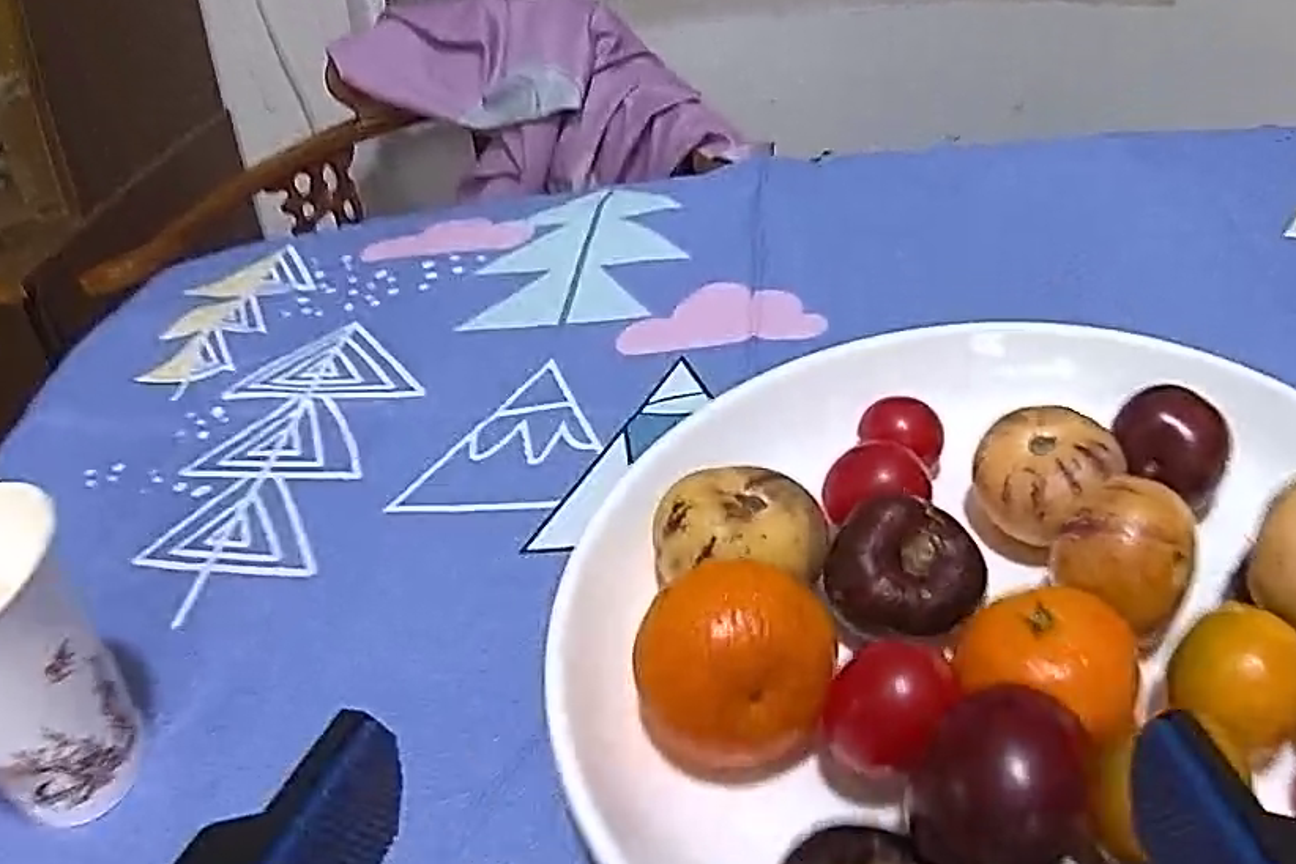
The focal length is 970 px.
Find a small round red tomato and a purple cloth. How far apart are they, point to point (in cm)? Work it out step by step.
Small round red tomato: at (896, 692), depth: about 19.9 cm
Purple cloth: at (562, 103), depth: about 95.4 cm
Difference in the image plane: about 48.7 cm
Depth difference = 95.4 - 19.9 = 75.5 cm
Total distance = sqrt(difference in the image plane^2 + depth difference^2) = sqrt(48.7^2 + 75.5^2) = 89.8 cm
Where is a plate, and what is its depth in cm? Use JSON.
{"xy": [685, 850], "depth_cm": 20.0}
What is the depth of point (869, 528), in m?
0.25
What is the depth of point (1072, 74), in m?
1.27
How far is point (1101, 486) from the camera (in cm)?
23.8
